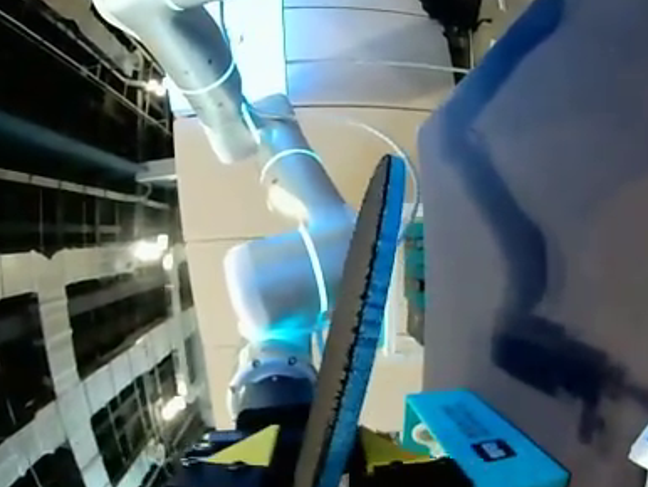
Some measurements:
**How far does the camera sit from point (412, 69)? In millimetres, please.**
Roughly 2077 mm.

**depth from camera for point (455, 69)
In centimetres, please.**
197.1 cm from the camera.

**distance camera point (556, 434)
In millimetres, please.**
Somewhere near 347 mm.

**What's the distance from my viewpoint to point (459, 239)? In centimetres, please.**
It's roughly 73.5 cm from the lens.

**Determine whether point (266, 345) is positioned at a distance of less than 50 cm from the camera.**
yep

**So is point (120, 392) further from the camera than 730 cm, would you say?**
nope

